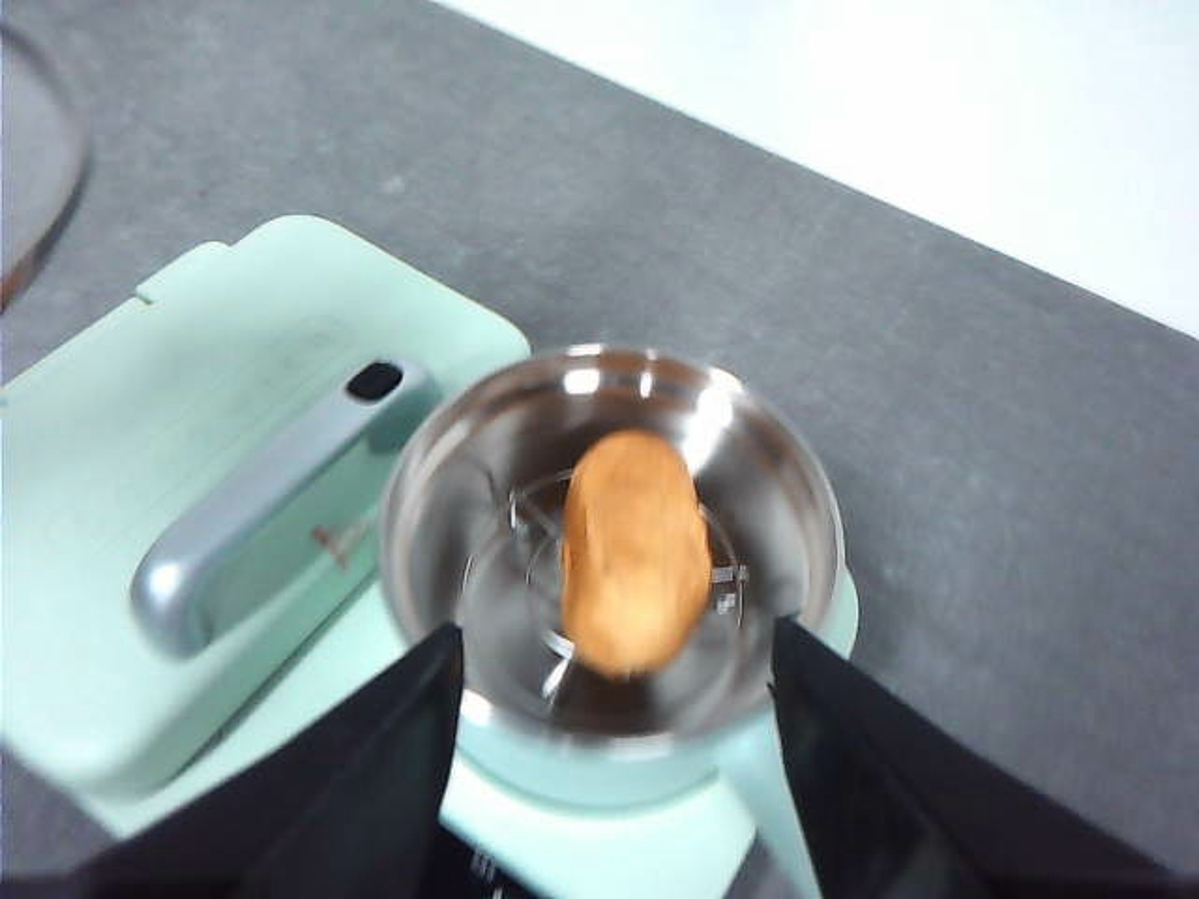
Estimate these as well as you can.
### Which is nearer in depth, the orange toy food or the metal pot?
the orange toy food

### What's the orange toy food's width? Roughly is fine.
approx. 2 inches

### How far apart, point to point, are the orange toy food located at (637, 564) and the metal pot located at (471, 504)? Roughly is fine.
approx. 3 inches

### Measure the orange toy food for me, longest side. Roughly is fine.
approx. 3 inches

